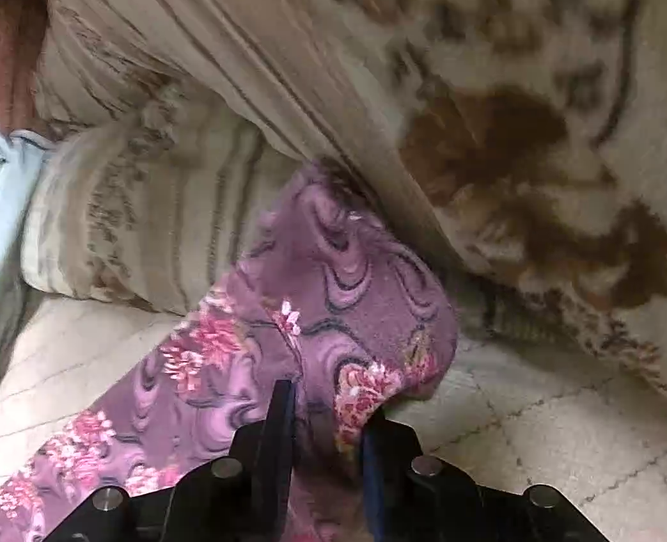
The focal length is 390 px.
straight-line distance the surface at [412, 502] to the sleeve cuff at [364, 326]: 5 centimetres
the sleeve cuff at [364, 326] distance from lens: 11 centimetres
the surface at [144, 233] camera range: 18 centimetres
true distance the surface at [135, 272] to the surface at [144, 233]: 2 centimetres
